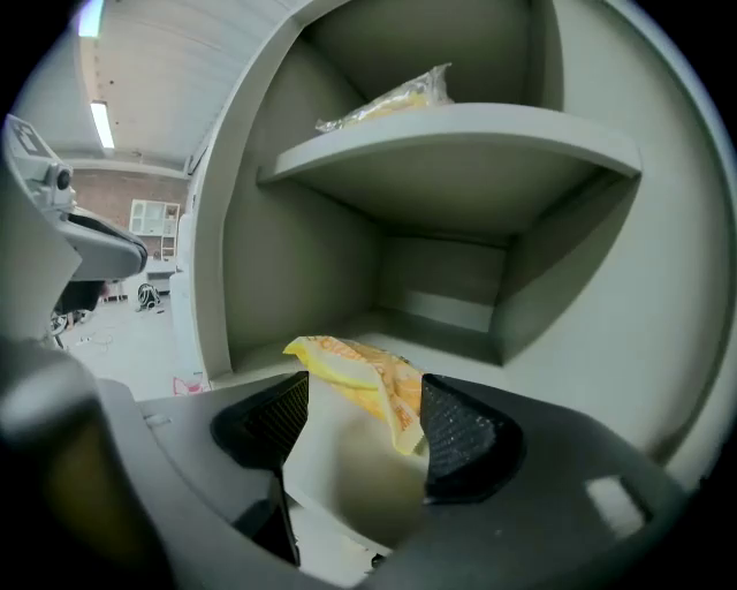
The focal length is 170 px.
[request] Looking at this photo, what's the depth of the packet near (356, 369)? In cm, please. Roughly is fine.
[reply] 11
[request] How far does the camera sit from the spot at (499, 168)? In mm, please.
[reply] 81
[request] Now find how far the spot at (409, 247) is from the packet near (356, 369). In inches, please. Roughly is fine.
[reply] 14
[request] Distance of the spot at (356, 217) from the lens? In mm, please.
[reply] 311
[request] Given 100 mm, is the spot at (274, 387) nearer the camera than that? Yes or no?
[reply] yes
